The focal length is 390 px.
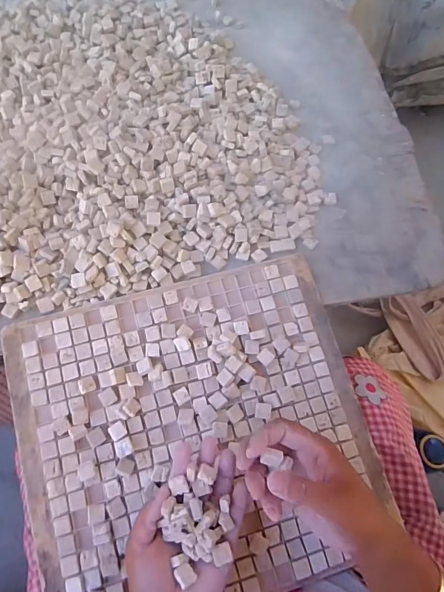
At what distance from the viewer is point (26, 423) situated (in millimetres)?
386

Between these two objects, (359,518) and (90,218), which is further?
(90,218)

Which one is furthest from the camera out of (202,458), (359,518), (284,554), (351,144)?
(351,144)

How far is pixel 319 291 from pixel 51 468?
34.7 cm

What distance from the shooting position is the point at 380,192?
52.4cm

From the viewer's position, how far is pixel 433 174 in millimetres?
1260

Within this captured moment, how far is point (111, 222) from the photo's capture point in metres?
0.431

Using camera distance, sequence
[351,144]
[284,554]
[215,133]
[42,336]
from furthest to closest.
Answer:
[351,144], [215,133], [42,336], [284,554]

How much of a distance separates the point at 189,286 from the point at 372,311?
0.661 meters

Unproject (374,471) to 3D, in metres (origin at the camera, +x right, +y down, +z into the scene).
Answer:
(0.158, 0.183, 0.407)

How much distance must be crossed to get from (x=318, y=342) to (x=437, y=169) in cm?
109.1

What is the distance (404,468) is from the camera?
41.5cm

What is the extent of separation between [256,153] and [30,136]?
0.916 feet

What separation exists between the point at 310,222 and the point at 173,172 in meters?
0.178

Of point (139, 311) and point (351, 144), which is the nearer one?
point (139, 311)

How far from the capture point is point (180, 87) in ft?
1.771

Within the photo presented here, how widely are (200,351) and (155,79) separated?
0.372m

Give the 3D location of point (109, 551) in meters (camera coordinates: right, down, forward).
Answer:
(-0.106, 0.241, 0.358)

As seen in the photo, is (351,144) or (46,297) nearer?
(46,297)

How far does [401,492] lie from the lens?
0.410 m

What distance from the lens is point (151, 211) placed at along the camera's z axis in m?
0.449

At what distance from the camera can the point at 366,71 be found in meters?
0.611

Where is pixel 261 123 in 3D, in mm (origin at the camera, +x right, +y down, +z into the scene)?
(52, -228, 520)
